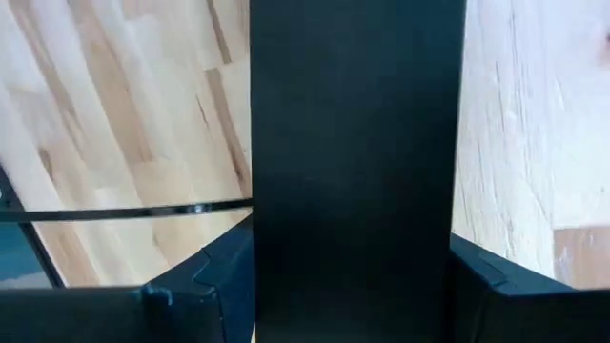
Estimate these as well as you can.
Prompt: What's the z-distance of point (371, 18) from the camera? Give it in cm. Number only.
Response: 6.5

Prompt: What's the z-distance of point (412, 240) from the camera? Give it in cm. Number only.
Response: 7.0

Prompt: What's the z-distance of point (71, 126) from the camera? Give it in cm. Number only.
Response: 23.3

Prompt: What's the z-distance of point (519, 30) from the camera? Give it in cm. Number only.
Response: 13.7

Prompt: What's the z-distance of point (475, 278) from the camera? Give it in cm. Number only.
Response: 6.2

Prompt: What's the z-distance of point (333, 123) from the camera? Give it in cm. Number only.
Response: 6.9

